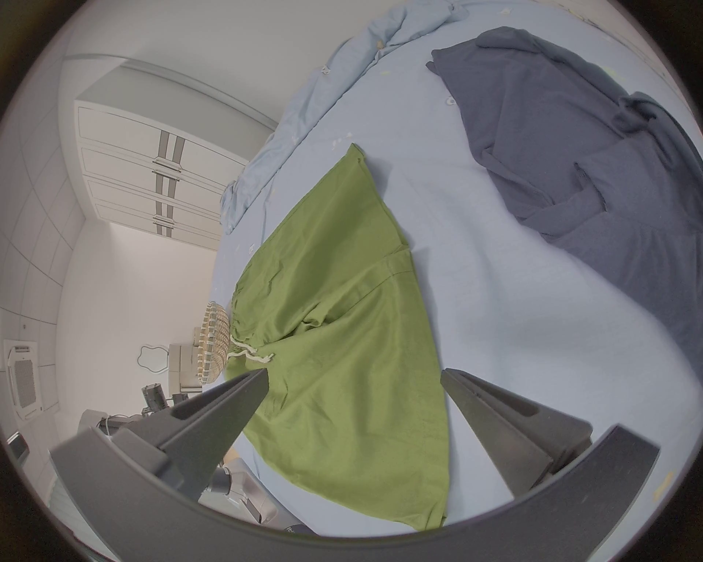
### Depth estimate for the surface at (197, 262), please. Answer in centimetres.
approx. 203.9 cm

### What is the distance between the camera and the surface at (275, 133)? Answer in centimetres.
approx. 54.9 cm

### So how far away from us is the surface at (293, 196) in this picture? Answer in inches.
approx. 15.8 in

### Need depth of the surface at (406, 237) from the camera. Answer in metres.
approx. 0.182 m

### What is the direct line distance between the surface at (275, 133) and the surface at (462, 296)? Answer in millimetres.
approx. 771 mm

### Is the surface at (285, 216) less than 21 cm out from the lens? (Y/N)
N

